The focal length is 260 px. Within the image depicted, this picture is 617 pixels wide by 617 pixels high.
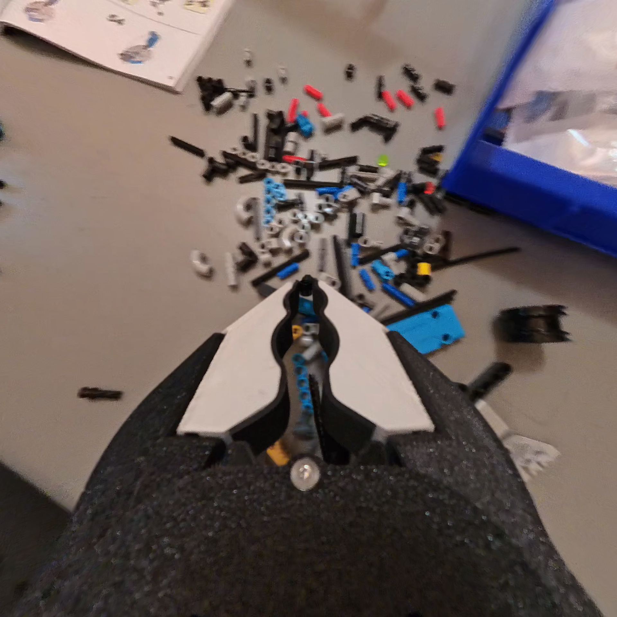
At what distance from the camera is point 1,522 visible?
0.476 ft

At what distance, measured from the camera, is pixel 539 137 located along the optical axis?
16.0 centimetres

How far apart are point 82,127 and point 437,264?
0.300m

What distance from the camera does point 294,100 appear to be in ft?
0.665

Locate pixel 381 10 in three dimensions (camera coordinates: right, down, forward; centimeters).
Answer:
(6.2, -25.2, 21.9)

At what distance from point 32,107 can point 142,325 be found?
21.5 cm

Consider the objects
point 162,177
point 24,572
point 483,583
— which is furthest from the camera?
point 162,177

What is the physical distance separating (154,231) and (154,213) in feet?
0.049

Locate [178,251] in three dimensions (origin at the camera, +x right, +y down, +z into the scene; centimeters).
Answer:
(-9.5, -4.2, 19.0)

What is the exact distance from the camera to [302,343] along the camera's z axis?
6.63 inches

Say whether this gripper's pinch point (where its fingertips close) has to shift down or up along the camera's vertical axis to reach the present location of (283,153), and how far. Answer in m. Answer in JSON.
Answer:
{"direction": "up", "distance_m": 0.102}

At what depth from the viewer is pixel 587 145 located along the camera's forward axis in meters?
0.141

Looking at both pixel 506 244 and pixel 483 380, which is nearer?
pixel 483 380

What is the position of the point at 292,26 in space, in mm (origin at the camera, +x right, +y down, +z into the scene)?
(-14, -240, 220)

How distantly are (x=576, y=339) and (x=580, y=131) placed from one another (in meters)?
0.123

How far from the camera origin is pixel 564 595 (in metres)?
0.040

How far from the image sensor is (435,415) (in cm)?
6.7

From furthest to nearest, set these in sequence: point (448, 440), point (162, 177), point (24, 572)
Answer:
point (162, 177) > point (24, 572) > point (448, 440)

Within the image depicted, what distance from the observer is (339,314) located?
10.4 centimetres

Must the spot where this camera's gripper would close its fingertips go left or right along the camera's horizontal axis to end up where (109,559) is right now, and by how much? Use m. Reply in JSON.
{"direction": "left", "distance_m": 0.031}

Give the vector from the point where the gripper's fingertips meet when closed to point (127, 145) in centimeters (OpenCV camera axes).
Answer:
(-14.4, -11.5, 5.5)

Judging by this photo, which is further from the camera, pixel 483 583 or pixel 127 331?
pixel 127 331

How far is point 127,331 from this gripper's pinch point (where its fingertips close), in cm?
13.3

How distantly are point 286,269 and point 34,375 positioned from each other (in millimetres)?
187

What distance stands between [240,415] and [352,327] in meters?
0.050

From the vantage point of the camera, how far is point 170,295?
0.605 ft
